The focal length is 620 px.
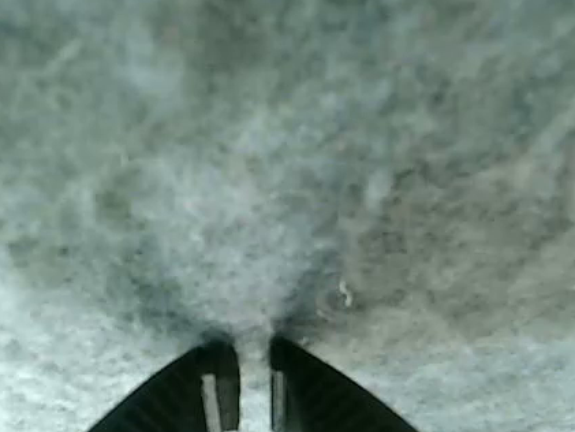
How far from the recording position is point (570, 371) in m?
0.132

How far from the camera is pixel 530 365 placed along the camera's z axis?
0.410 feet

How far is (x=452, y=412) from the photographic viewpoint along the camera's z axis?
5.58 inches

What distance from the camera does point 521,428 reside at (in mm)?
165

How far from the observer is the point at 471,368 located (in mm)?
120
